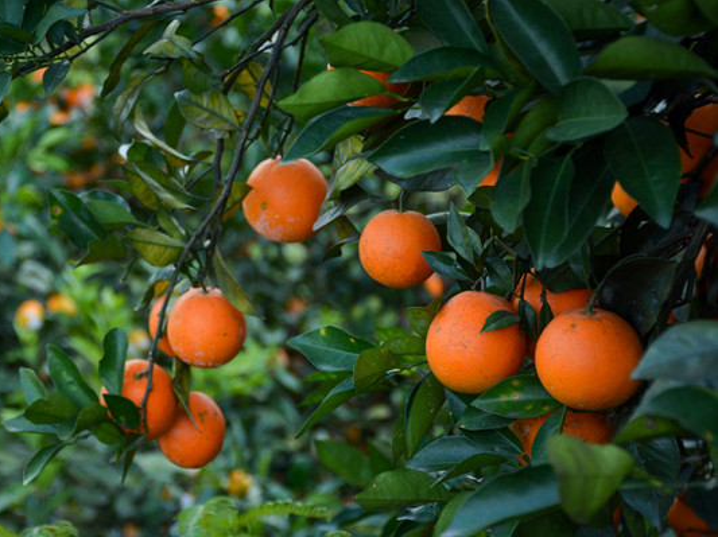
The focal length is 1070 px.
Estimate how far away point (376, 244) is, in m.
0.873
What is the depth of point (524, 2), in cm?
67.5
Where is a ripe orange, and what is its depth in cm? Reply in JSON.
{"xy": [589, 358], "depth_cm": 71.0}
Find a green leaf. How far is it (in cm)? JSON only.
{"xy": [648, 61], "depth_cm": 62.7}
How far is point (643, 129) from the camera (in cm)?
67.1
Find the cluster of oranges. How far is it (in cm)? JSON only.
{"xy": [196, 347], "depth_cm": 95.9}
